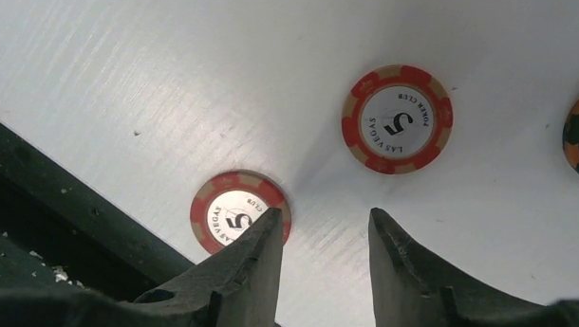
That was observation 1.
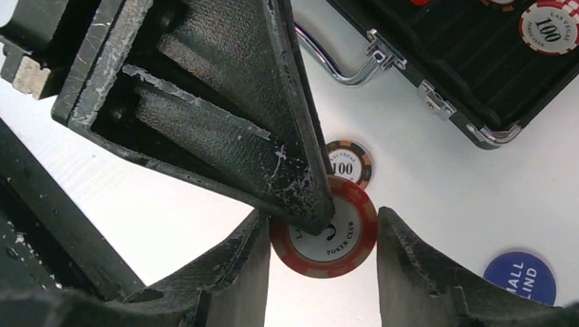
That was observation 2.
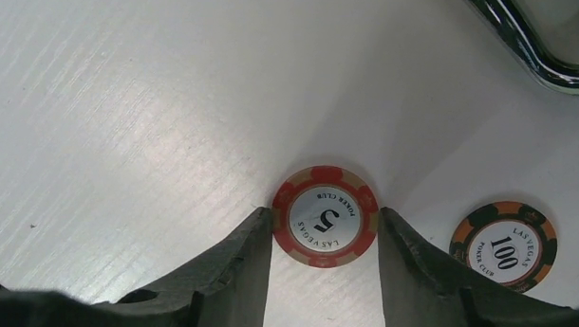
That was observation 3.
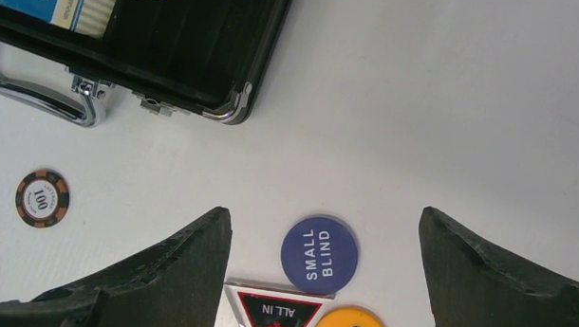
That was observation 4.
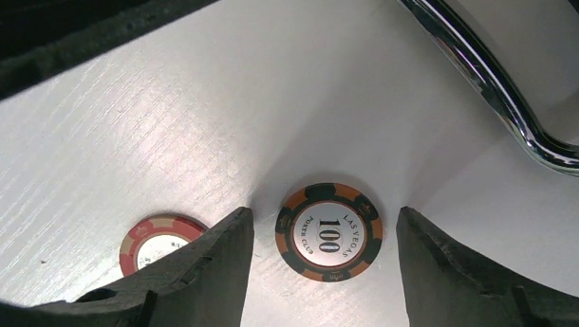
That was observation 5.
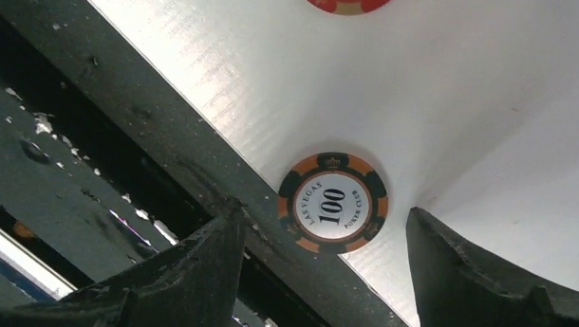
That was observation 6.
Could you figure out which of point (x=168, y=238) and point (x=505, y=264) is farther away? Probably point (x=168, y=238).
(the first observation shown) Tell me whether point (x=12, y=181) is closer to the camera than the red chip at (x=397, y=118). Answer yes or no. no
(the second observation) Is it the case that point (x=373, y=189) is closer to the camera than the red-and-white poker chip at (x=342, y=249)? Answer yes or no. no
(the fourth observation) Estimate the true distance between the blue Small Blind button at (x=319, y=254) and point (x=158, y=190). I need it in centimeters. I'd say 11.6 cm.
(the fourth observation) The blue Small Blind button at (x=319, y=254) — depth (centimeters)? Close to 25.1 cm.
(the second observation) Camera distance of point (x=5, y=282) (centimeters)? Maybe 29.8 cm.
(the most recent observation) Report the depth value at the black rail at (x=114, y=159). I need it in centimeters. Roughly 15.4 cm from the viewpoint.
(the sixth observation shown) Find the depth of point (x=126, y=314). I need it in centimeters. The camera is 6.3 cm from point (x=126, y=314).
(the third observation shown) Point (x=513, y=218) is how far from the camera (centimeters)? 14.3 cm.
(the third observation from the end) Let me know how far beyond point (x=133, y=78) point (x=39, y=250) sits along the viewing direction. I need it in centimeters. Something like 5.5 cm.
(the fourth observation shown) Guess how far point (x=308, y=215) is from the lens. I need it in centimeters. It's 25.7 cm away.
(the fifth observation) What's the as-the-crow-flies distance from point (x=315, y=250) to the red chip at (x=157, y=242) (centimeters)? Somewhere around 6.0 cm.
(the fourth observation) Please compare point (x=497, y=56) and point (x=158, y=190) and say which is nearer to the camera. I'd say point (x=497, y=56).
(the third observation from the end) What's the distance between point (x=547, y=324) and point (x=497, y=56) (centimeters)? It comes to 21.1 cm.
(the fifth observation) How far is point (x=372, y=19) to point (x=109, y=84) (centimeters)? They're about 9.3 cm apart.
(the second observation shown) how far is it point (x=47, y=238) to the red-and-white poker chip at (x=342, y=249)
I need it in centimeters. Around 24.8 cm.
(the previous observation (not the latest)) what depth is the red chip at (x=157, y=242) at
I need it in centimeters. Somewhere near 16.1 cm.
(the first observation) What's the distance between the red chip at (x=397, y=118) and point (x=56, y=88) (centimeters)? I'd say 12.6 cm.
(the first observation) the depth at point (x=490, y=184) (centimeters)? That's 14.9 cm.
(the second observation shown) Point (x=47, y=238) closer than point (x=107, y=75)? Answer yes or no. no
